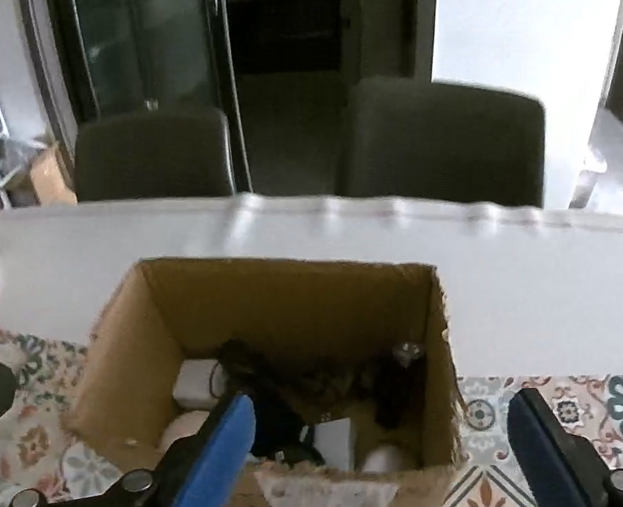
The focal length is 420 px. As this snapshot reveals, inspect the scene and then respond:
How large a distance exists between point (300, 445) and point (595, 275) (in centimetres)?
42.2

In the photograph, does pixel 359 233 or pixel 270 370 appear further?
pixel 359 233

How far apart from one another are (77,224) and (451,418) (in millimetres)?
688

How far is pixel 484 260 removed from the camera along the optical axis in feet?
1.638

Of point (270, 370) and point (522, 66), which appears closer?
point (270, 370)

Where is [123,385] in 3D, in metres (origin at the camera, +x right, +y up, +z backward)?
(-0.145, -0.095, -0.287)

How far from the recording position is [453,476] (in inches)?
7.11

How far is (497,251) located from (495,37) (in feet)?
3.166

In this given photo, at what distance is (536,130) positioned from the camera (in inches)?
25.92

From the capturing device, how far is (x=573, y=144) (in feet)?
4.249

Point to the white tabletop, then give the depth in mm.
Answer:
(580, 293), 438 mm

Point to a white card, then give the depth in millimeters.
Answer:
(337,440), 312 millimeters

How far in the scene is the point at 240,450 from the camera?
0.104 meters

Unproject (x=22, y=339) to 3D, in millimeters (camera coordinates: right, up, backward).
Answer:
(-404, -106, -476)

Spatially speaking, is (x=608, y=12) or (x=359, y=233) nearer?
(x=359, y=233)

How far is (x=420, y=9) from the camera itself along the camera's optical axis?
1.102 m

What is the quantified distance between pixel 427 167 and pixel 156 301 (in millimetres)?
555

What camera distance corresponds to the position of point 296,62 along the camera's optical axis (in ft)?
9.909

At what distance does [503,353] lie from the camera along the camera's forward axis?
0.393m
